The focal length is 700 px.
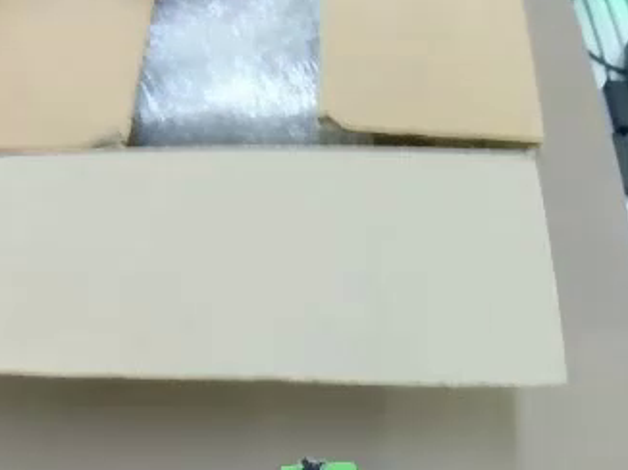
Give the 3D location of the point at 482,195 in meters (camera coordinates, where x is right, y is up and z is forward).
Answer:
(0.085, 0.021, 0.345)

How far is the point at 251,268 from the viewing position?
322 mm

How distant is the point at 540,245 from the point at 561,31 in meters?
0.280

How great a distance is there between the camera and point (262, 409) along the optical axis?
0.398 metres

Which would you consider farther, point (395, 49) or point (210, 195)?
point (395, 49)

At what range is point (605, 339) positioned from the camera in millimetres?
418

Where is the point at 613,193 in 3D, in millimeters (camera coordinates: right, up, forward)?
(212, 33, 465)

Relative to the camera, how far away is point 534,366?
0.979ft

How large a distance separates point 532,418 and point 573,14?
0.340 meters

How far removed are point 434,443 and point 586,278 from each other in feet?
0.497

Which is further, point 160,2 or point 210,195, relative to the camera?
point 160,2

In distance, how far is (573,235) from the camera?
450mm

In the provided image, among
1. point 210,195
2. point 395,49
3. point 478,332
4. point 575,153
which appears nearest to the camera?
point 478,332

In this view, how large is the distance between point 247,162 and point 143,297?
88 millimetres

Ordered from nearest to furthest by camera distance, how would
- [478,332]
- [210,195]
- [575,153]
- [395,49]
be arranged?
[478,332], [210,195], [395,49], [575,153]

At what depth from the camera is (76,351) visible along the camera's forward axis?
0.302 m

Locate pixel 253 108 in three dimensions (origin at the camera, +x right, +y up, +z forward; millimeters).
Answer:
(-33, 71, 385)

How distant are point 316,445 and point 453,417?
0.272 ft

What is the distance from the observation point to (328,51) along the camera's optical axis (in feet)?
1.260

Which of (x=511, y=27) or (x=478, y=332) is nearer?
(x=478, y=332)

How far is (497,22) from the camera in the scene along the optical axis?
0.396 metres

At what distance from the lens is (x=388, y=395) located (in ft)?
1.323

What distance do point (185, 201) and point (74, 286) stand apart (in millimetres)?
69
